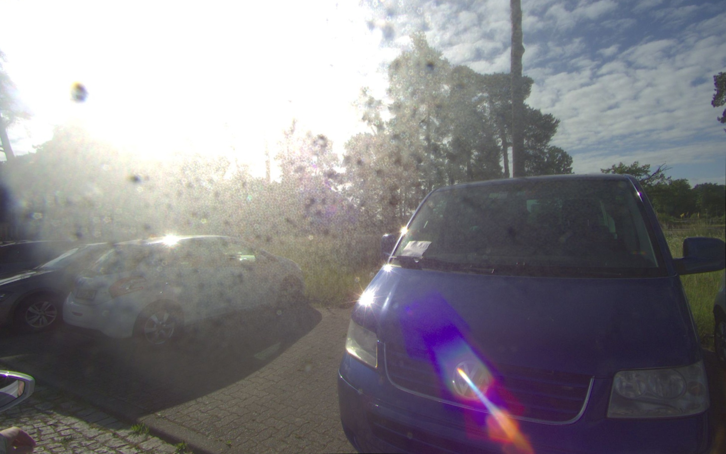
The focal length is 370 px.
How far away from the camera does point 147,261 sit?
507 centimetres

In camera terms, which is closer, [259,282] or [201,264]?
[201,264]

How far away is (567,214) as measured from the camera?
10.7 ft

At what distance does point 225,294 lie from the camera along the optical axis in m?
5.88

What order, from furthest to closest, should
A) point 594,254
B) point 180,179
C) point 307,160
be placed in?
point 307,160 → point 180,179 → point 594,254

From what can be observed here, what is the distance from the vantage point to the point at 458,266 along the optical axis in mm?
2420

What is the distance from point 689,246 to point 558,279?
766mm

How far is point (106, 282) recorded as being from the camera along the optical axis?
4.80 meters

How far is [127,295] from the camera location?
15.6 ft

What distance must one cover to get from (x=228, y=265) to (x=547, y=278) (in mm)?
5163

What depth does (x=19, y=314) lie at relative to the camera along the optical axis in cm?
596

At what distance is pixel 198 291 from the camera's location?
217 inches

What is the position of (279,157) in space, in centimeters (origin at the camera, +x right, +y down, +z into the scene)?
(-1449, -1262, 6408)

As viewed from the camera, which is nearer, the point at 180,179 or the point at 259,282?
the point at 259,282

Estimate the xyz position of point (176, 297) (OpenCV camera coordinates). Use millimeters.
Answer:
(-2619, 857, 5187)

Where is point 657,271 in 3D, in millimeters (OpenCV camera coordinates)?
(1521, 186, 1922)

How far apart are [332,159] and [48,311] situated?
54.1 meters

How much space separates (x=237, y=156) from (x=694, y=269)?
2066 inches

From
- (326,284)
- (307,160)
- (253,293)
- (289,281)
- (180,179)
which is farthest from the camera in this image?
(307,160)

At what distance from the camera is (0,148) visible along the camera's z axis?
99.3 ft

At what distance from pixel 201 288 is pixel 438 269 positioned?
13.9 ft

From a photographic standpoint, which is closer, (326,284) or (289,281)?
(289,281)

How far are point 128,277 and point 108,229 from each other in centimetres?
7637
